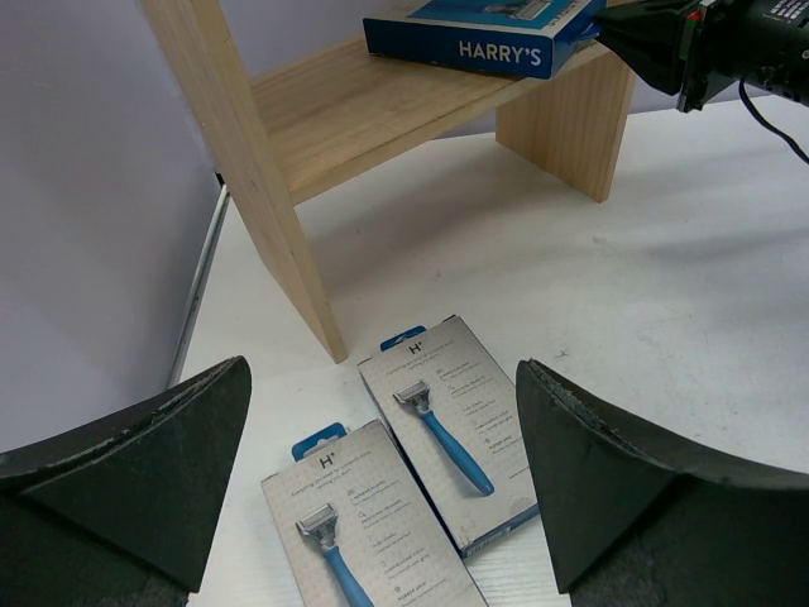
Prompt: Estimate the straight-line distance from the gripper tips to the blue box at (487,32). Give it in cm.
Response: 36.1

